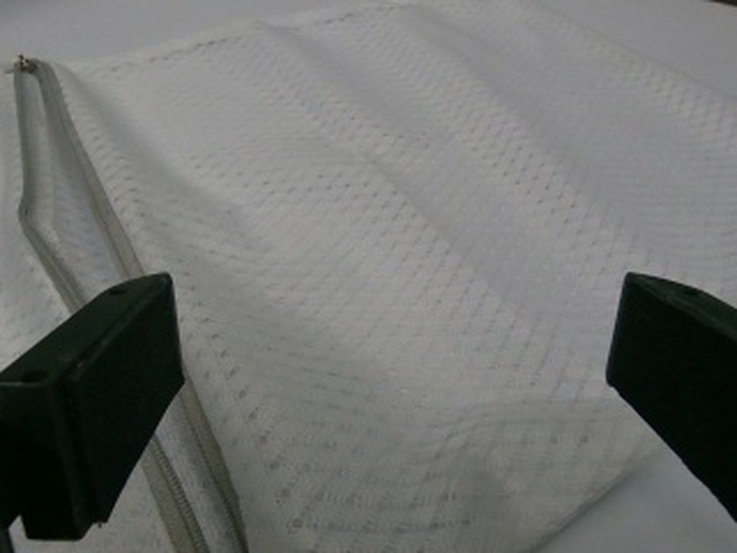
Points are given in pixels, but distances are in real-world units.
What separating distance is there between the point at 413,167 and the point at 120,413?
164 mm

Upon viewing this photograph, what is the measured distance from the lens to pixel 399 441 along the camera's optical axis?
13.3 cm

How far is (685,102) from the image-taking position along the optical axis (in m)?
0.254

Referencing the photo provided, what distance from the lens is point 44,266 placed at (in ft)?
0.522

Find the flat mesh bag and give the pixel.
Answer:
(415, 231)

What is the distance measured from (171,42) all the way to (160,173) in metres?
0.117

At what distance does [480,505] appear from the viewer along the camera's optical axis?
0.407ft

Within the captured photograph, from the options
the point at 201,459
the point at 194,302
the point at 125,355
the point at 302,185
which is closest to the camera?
the point at 125,355

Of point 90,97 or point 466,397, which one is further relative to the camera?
point 90,97

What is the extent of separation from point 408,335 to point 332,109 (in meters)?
0.129

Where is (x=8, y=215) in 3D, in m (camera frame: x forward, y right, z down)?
(0.176, -0.131, -0.022)

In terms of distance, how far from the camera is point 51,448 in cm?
5.9

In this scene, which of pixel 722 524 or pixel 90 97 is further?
pixel 90 97

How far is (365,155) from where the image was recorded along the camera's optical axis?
21.6cm

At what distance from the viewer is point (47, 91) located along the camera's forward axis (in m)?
0.227

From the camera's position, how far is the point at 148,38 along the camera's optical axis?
0.916 ft

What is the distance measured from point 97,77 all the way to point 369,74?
13.9 centimetres

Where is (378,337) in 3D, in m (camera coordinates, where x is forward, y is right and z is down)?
(0.156, 0.003, 0.019)
